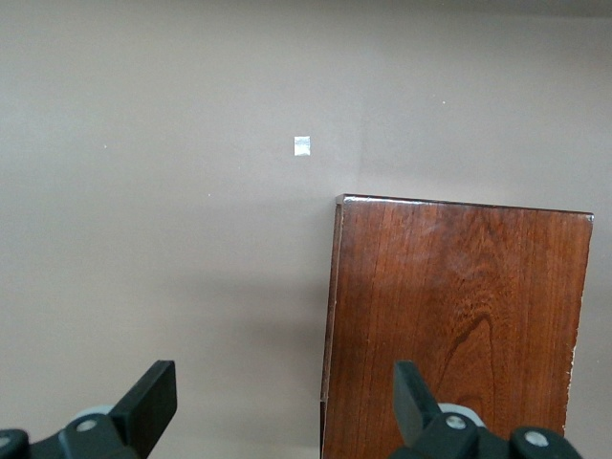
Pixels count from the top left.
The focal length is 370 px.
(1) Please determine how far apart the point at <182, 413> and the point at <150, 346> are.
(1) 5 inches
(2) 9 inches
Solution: (1) 5 inches
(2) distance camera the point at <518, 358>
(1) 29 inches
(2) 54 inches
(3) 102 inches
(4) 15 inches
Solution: (4) 15 inches
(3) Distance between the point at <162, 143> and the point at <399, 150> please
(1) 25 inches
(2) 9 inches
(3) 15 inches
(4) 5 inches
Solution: (3) 15 inches
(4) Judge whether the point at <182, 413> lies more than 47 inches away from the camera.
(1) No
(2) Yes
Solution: (1) No
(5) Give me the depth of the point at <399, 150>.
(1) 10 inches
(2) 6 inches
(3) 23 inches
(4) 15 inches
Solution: (3) 23 inches
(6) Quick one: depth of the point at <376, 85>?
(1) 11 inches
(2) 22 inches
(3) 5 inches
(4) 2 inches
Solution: (2) 22 inches
